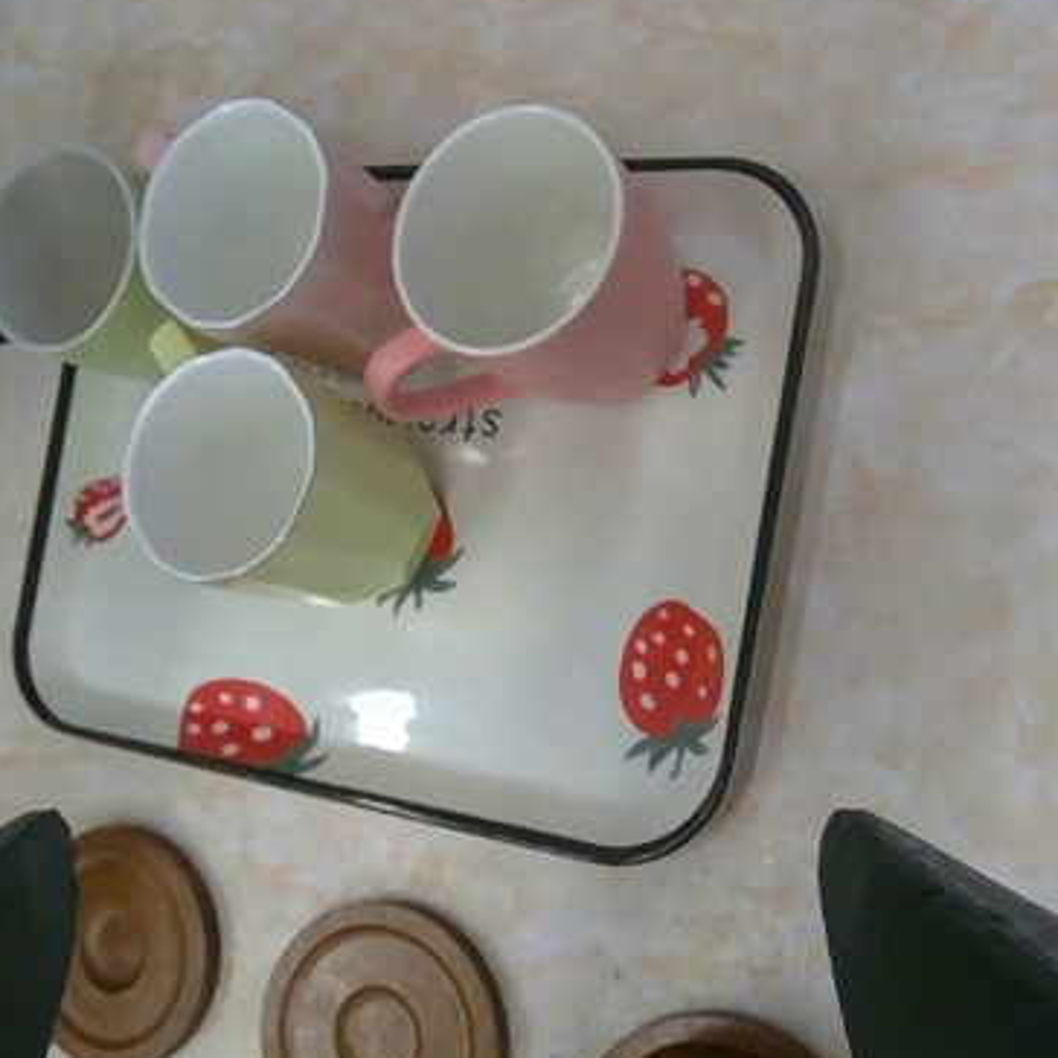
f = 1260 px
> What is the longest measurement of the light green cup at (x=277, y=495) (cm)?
12.0
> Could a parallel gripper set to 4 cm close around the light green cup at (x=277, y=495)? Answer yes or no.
no
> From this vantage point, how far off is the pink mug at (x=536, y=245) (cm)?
43.2
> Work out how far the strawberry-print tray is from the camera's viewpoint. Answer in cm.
50.2
